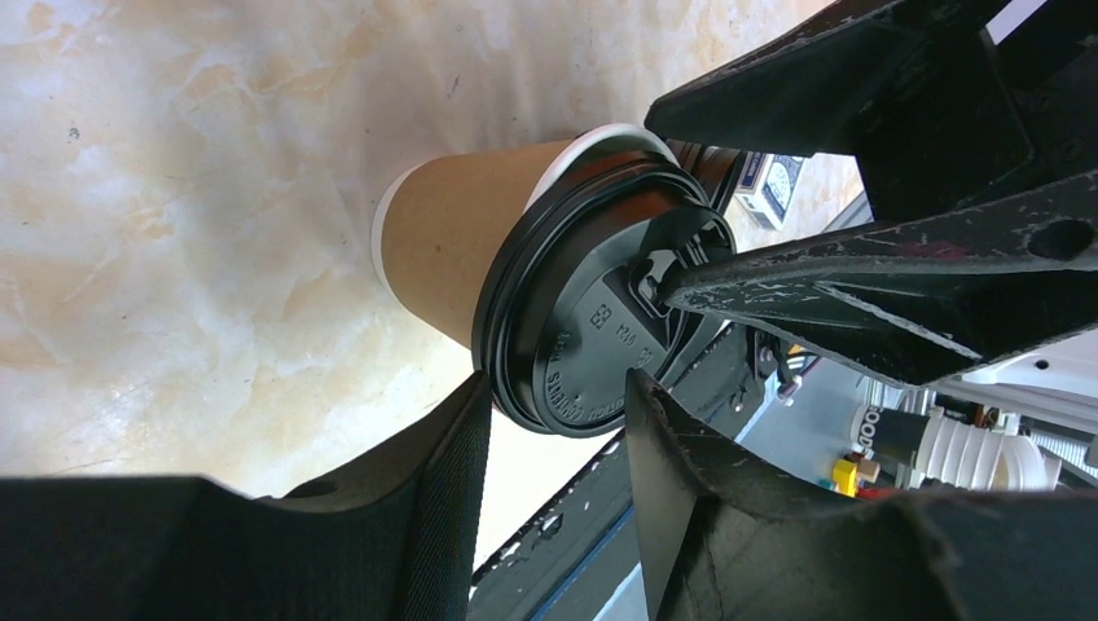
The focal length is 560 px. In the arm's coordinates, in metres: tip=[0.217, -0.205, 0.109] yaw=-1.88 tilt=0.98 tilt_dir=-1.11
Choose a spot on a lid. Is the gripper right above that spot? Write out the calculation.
Lid: at (574, 324)
Spot straight below the gripper: (558, 383)
Offset right in the picture ≈ 0.001 m
Offset up in the picture ≈ 0.018 m
Picture right, in the arm's axes = (cos(yaw), sin(yaw)) = (cos(-1.88), sin(-1.88)) = (-0.304, -0.953)
Picture up, in the arm's axes = (-sin(yaw), cos(yaw)) = (0.953, -0.304)
Move = offset right · picture right + offset up · picture up = 0.001 · (-0.304, -0.953) + 0.018 · (0.953, -0.304) = (0.017, -0.006) m
Goal = tip + move = (0.217, -0.205) + (0.017, -0.006) = (0.234, -0.211) m
Distance to move = √(0.017² + (-0.006)²) = 0.018 m
Lined up (within 0.02 m)? 0.018 < 0.02, so yes
